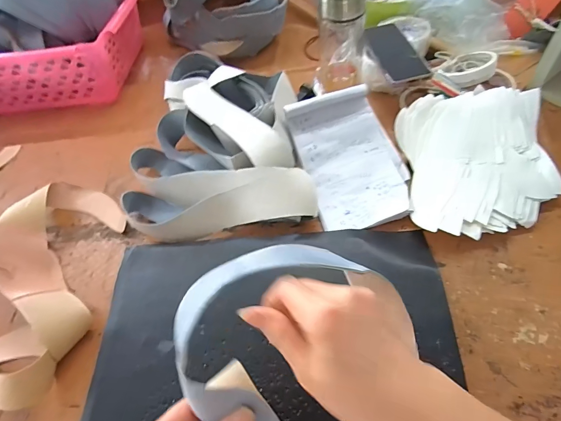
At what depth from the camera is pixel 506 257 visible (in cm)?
42.1

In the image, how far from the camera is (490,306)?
1.280 ft

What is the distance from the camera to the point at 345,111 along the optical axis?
54.4cm

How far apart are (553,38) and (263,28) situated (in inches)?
20.42

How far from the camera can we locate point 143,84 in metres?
0.757

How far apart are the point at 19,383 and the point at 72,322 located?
0.242 ft

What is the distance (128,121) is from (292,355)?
0.631 m

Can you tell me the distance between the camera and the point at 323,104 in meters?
0.537

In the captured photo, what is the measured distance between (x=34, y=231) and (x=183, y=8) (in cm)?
50.4

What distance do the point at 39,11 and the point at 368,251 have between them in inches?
25.73

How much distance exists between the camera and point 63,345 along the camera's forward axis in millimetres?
420

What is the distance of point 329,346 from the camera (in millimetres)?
198

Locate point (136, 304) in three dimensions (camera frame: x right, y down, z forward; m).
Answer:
(-0.181, 0.120, 0.443)

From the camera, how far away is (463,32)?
0.601 m

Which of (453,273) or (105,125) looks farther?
(105,125)

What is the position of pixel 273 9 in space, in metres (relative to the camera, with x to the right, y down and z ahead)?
(-0.009, -0.400, 0.708)

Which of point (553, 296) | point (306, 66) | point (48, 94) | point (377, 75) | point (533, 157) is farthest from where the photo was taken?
point (306, 66)

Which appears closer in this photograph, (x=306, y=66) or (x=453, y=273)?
(x=453, y=273)

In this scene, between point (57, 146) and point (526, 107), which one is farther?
point (57, 146)

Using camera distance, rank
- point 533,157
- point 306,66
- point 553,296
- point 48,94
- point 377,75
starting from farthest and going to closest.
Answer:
1. point 306,66
2. point 48,94
3. point 377,75
4. point 533,157
5. point 553,296

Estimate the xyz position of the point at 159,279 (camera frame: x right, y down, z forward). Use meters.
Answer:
(-0.157, 0.093, 0.458)

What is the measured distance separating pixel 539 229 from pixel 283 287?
410mm

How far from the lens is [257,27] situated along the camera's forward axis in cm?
71.9
